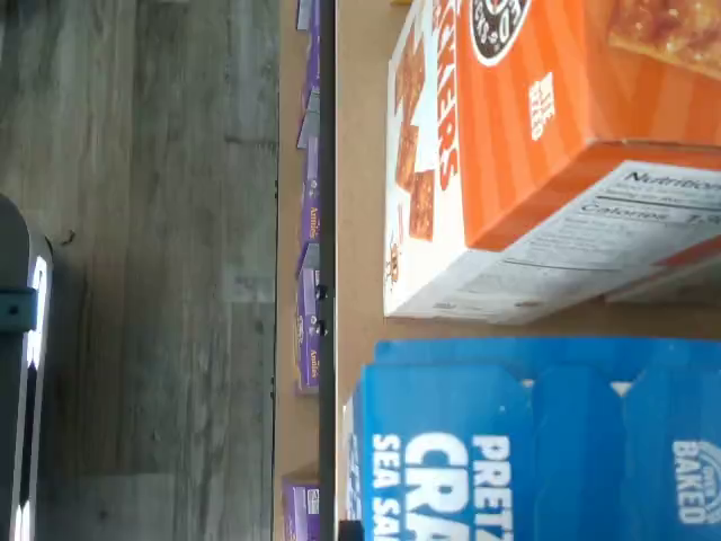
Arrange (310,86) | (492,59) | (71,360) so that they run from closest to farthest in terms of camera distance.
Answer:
(492,59)
(310,86)
(71,360)

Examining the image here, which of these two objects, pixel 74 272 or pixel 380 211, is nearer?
pixel 380 211

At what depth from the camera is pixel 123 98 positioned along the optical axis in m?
1.10

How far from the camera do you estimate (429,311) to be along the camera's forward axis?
310mm

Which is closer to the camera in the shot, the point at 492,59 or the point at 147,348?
the point at 492,59

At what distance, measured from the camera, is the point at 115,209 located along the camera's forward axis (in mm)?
1054

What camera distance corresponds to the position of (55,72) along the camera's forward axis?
3.569 ft

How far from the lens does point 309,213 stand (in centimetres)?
82.4

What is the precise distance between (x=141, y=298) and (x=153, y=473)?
0.26 m

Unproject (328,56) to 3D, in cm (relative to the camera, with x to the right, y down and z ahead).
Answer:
(-2.4, -12.9, 38.9)

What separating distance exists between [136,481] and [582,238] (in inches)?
36.19

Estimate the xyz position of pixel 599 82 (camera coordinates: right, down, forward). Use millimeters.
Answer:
(46, -40, 137)

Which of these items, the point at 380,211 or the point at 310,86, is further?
the point at 310,86

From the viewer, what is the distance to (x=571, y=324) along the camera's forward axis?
0.33m

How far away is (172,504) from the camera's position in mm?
971

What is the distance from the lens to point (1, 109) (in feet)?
3.48

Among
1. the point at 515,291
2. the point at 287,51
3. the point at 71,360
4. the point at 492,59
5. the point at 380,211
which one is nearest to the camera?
the point at 492,59

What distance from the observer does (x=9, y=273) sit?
2.216 ft

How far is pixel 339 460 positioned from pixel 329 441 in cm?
2.3

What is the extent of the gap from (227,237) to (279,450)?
1.133 ft

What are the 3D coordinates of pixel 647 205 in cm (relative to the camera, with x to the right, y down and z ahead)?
(6.7, -1.9, 16.6)

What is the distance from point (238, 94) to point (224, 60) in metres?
0.06

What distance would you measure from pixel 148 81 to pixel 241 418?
1.849ft
